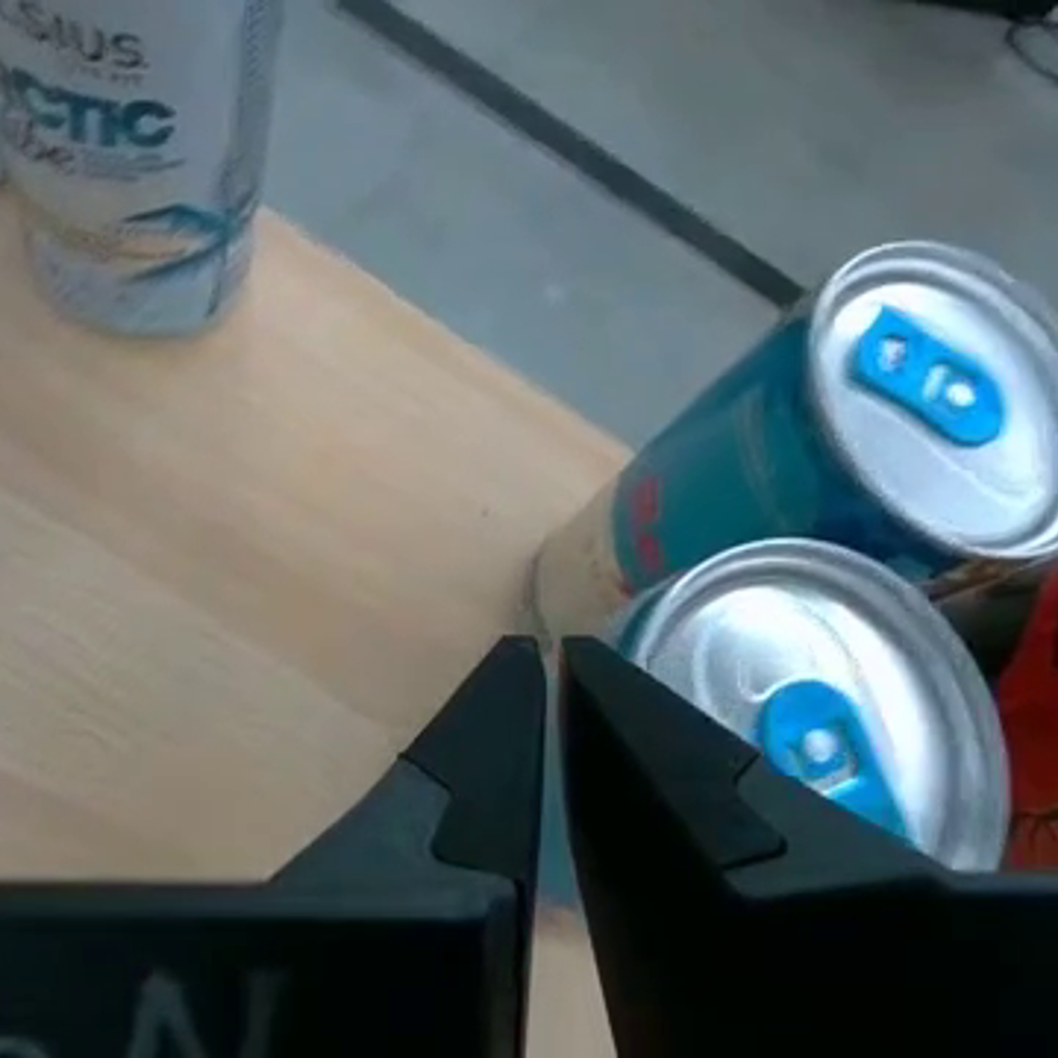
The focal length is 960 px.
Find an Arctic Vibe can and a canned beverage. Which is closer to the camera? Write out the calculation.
Arctic Vibe can: pixel (133, 89), depth ~ 16.6 cm
Canned beverage: pixel (792, 636), depth ~ 12.0 cm
Comparison: 12.0 < 16.6
Answer: canned beverage
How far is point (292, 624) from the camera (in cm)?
23.6
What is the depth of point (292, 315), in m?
0.263
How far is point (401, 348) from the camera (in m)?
0.269
